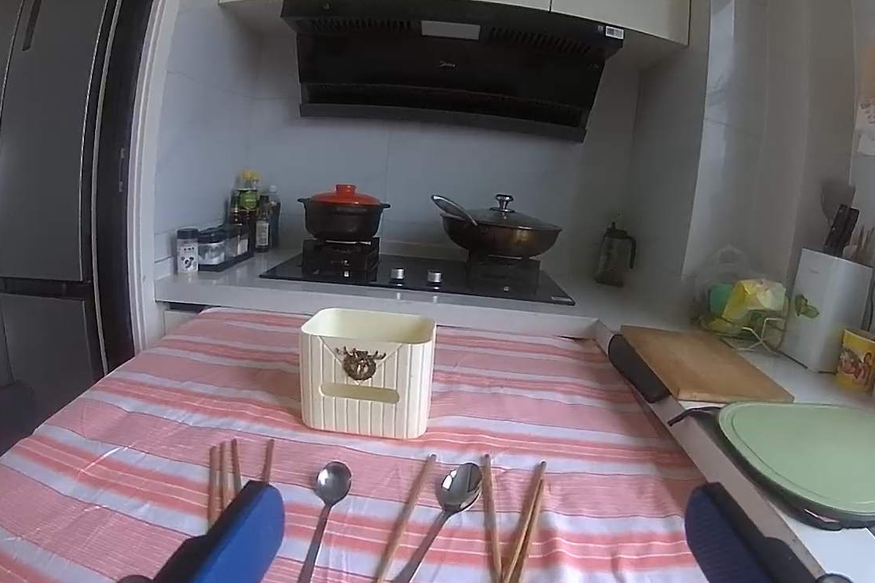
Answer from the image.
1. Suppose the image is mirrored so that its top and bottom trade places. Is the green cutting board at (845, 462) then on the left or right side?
Right
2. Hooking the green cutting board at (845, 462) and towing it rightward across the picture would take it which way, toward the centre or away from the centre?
Away from the centre
